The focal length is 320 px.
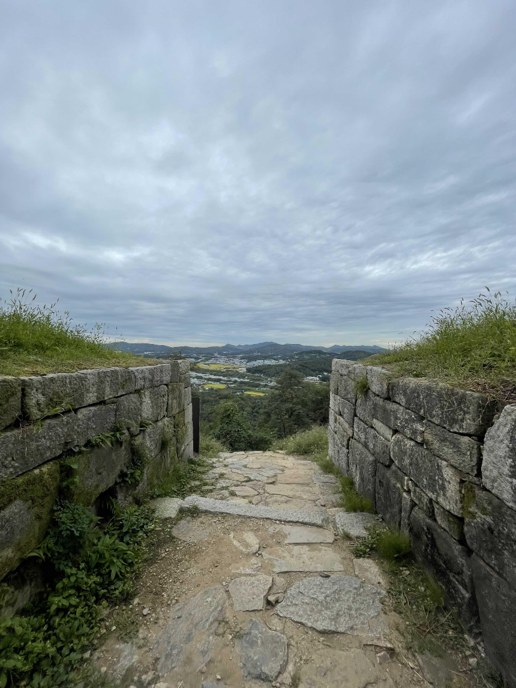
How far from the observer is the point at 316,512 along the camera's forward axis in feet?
12.7

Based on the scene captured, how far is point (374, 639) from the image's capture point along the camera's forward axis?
2117 mm

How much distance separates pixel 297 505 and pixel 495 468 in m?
3.01

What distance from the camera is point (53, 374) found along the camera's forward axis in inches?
98.1

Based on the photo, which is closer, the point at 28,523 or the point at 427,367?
the point at 28,523

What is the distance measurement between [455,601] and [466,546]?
0.43 m

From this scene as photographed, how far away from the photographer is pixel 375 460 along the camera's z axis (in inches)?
153

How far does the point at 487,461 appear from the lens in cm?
198

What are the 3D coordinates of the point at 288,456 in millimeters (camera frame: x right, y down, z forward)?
(744, 2763, 7883)

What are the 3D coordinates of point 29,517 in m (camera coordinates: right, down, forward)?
(-1.50, 1.14, 2.11)

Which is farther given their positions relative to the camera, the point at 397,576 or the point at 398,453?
the point at 398,453

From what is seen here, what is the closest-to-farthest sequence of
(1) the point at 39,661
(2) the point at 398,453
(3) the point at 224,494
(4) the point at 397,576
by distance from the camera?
(1) the point at 39,661 → (4) the point at 397,576 → (2) the point at 398,453 → (3) the point at 224,494

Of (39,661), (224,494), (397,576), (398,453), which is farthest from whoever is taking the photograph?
(224,494)

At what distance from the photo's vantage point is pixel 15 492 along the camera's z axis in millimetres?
2002

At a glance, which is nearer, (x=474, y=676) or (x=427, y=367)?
(x=474, y=676)

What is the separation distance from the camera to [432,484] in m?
2.55

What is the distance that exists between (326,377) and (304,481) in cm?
1469

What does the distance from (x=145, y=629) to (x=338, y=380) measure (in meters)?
4.72

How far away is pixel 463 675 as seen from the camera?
1908 mm

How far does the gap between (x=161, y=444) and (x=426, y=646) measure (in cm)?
359

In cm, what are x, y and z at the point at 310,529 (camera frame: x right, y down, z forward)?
(58, 203, 352)

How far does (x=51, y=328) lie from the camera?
381 cm

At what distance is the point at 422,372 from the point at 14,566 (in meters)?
3.49
